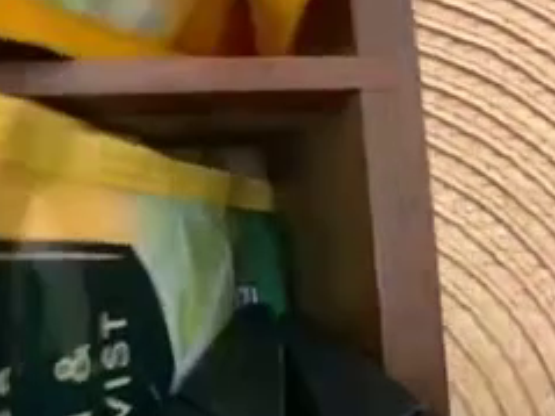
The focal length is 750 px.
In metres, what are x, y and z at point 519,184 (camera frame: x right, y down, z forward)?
(0.038, -0.004, 0.122)

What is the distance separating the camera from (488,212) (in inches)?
4.77

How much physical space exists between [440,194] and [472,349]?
2.5 cm

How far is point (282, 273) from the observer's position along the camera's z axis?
0.11 metres

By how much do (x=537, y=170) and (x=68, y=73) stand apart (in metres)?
0.07

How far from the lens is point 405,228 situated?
0.09 m

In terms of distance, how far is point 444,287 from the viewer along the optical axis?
0.12 m

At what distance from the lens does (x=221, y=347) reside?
91mm

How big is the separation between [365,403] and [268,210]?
0.131 ft

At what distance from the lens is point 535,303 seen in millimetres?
121

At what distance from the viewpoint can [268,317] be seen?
0.10 meters

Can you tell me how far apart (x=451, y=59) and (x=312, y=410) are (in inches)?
2.57

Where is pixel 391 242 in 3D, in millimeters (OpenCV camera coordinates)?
(13, 4, 92)

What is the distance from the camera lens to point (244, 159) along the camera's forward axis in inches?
4.44
